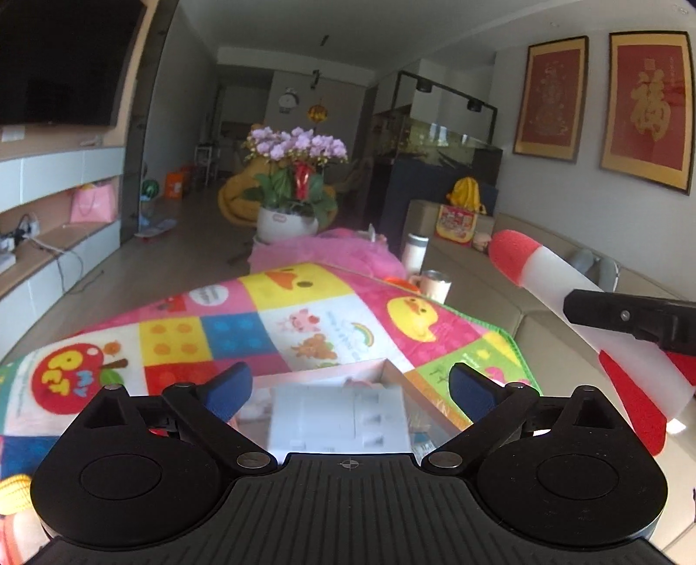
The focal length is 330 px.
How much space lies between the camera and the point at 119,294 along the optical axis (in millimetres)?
1439

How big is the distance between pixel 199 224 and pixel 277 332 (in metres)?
2.737

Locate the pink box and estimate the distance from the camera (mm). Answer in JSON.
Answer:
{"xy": [383, 364], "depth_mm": 386}

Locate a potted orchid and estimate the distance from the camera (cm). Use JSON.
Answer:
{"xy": [287, 217], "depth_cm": 120.9}

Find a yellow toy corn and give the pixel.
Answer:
(13, 483)

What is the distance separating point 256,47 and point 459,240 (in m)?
4.911

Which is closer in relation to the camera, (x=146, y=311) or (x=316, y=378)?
(x=316, y=378)

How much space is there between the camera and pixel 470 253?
6.048 ft

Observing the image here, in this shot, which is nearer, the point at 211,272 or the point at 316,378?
the point at 316,378

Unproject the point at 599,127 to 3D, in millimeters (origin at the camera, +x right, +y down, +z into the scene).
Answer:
(1659, -1054, 1474)

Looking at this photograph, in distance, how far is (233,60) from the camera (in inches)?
170.13

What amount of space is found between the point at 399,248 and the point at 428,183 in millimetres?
546

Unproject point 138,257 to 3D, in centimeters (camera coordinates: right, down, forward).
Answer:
(-144.3, -20.4, 189.4)

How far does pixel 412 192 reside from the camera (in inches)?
90.83

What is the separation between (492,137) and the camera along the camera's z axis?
2.545 metres

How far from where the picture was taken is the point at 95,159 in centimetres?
139.5

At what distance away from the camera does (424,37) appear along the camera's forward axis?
295.3 cm

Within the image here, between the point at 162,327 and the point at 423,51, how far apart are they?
13.520 feet

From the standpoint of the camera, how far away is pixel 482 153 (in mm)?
2462

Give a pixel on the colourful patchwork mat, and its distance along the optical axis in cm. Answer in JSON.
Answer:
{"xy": [305, 313], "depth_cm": 56.1}

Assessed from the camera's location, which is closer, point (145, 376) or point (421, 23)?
point (145, 376)
